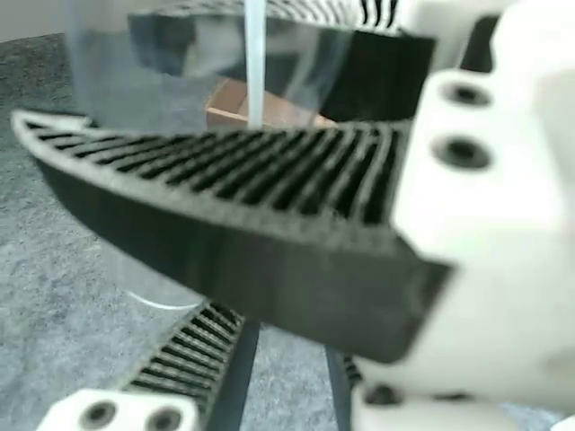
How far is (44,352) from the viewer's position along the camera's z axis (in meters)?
0.75

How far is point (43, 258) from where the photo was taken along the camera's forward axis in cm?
87.3

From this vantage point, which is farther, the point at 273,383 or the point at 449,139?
the point at 273,383

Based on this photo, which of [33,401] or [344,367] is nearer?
[344,367]

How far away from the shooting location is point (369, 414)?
0.07 m

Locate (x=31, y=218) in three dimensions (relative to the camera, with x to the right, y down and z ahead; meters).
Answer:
(-0.585, 0.013, 0.935)

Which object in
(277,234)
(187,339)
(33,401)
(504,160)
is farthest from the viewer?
(33,401)

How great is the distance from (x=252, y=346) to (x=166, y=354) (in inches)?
1.19

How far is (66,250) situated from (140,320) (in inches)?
9.65

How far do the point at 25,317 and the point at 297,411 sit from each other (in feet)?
1.81

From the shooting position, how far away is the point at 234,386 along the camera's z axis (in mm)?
100

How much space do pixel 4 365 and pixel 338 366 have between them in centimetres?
84.7

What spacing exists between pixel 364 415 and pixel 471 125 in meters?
0.06

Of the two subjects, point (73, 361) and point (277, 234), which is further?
point (73, 361)

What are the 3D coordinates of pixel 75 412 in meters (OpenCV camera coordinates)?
(-0.037, 0.035, 0.071)

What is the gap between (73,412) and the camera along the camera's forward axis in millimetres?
71

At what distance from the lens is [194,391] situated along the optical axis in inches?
3.41

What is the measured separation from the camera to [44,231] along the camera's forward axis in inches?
36.12

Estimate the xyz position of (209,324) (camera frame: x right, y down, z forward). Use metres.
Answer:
(-0.020, 0.028, 0.104)

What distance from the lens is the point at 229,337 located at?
10.1cm

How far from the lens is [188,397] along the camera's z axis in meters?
0.09

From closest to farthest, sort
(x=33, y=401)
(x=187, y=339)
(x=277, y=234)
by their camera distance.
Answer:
(x=277, y=234), (x=187, y=339), (x=33, y=401)
